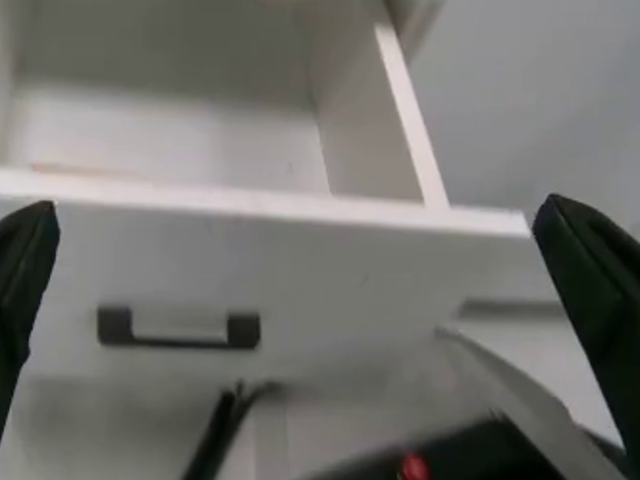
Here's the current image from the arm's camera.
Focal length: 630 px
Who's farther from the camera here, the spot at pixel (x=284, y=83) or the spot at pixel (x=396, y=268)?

spot at pixel (x=284, y=83)

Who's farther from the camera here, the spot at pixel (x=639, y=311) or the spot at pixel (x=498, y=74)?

spot at pixel (x=498, y=74)

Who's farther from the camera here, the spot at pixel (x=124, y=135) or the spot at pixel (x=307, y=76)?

spot at pixel (x=307, y=76)

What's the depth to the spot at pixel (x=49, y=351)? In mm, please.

420

